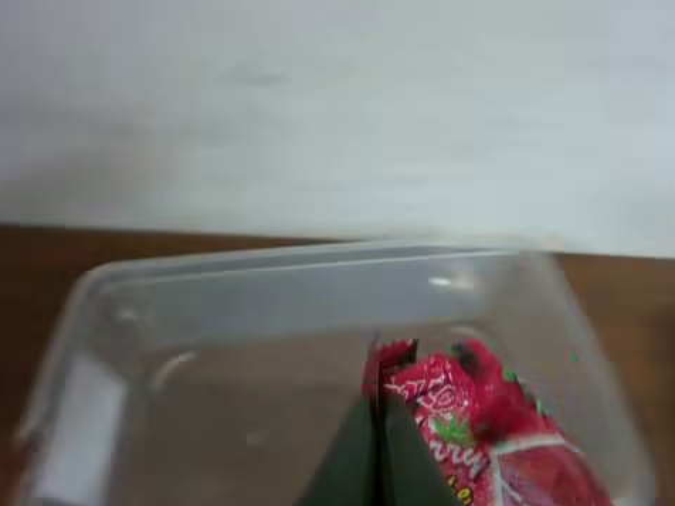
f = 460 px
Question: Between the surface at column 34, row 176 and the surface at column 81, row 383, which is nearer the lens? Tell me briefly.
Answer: The surface at column 81, row 383 is nearer.

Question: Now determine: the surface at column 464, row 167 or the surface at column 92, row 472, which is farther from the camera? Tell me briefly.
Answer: It's the surface at column 464, row 167.

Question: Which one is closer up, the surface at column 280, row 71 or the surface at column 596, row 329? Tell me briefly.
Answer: The closer one is the surface at column 280, row 71.

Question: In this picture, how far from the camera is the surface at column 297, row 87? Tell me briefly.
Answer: The camera is 0.349 m from the surface at column 297, row 87.

